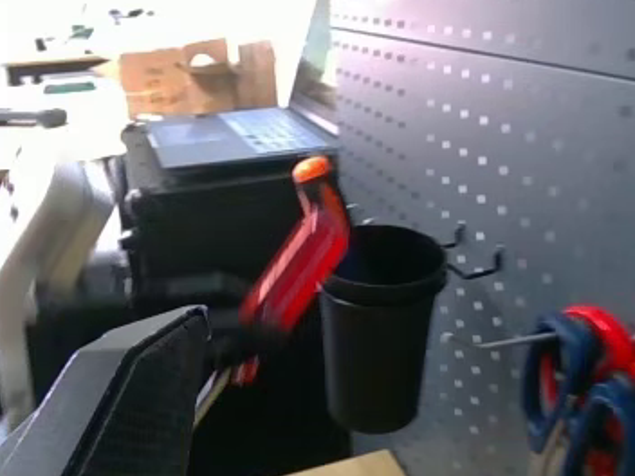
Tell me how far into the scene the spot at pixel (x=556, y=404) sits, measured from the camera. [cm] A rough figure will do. 35 centimetres
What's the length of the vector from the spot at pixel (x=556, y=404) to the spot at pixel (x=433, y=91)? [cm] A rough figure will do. 24 centimetres
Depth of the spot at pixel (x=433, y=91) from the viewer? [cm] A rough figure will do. 50 centimetres
